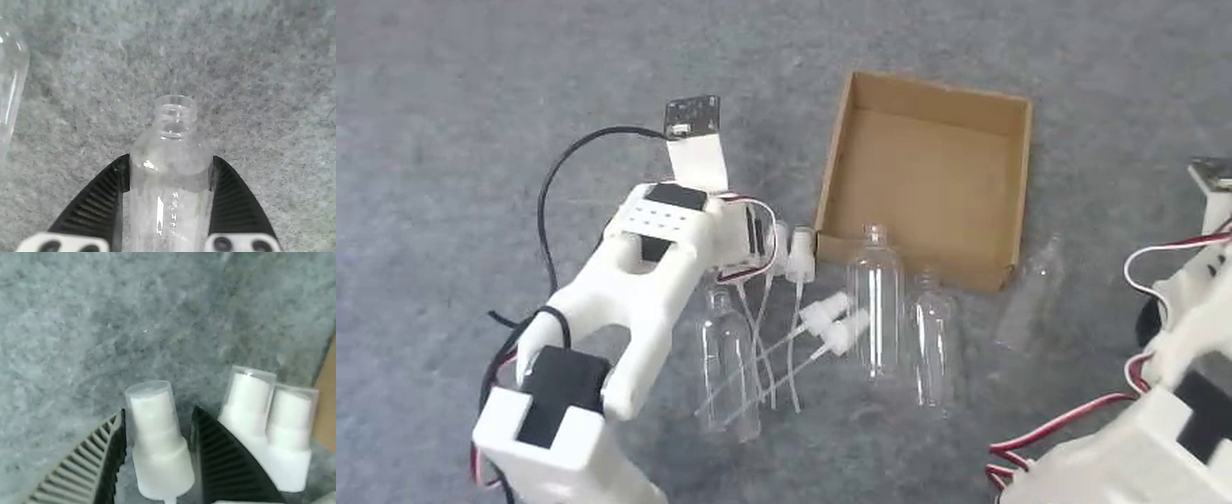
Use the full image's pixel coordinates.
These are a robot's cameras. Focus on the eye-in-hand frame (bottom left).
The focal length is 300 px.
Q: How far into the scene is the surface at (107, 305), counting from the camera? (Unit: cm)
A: Approx. 12.0 cm.
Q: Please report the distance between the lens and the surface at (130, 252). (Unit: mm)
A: Approx. 117 mm.
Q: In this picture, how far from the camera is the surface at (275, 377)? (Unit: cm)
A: Approx. 13.1 cm.
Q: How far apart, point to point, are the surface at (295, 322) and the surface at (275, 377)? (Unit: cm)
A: Approx. 2.4 cm.
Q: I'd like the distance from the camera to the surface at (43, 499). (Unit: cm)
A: Approx. 8.4 cm.
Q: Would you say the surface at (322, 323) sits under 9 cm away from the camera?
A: No.
